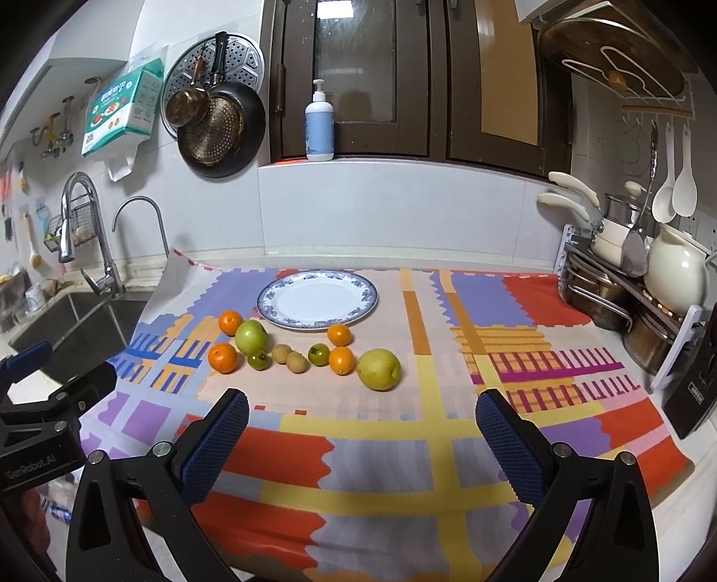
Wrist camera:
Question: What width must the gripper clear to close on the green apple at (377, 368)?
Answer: roughly 5.0 cm

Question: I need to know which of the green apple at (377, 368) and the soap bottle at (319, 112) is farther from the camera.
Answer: Looks like the soap bottle.

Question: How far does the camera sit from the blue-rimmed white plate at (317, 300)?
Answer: Estimated at 49.5 cm.

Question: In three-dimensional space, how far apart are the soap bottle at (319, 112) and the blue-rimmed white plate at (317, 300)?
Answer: approx 37.5 cm

